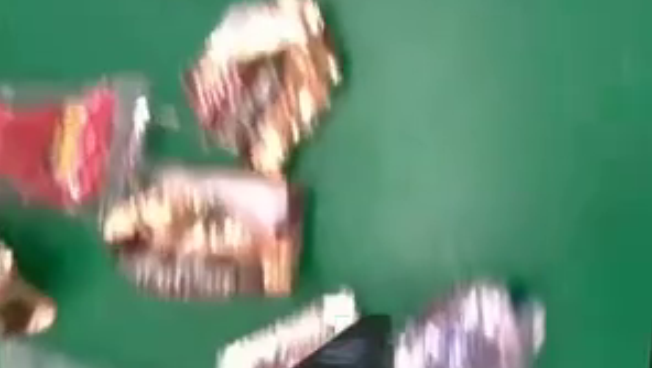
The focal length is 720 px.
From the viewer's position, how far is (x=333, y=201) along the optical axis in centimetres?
18.0

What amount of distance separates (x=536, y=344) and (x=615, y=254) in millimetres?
28

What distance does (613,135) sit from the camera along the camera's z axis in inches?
6.36

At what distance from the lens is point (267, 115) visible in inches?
6.86

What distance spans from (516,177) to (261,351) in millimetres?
73

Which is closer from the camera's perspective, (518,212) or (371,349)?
(371,349)

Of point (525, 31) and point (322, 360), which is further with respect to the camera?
point (525, 31)

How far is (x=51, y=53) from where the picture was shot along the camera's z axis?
20.4cm

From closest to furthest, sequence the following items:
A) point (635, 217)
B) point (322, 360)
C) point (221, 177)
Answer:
point (322, 360) < point (635, 217) < point (221, 177)

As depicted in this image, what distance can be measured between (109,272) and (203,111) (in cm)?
5.3

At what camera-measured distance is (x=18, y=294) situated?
18.9cm

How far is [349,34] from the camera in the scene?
0.183 metres

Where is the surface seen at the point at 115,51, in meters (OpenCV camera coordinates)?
(-0.052, -0.033, 0.199)

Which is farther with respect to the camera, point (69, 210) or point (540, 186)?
point (69, 210)

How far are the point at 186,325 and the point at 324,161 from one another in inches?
2.11

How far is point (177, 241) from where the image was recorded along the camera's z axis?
17.5 centimetres

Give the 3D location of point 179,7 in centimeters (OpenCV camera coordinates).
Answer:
(-3.5, -4.4, 19.6)

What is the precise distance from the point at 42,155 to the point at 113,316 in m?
0.043

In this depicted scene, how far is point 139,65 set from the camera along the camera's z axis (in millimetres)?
197

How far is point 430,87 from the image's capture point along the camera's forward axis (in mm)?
176

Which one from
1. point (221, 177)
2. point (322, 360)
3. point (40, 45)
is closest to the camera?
point (322, 360)

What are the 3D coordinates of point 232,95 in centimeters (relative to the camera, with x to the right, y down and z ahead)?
(-2.0, -2.0, 17.1)

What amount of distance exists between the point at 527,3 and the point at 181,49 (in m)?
0.087
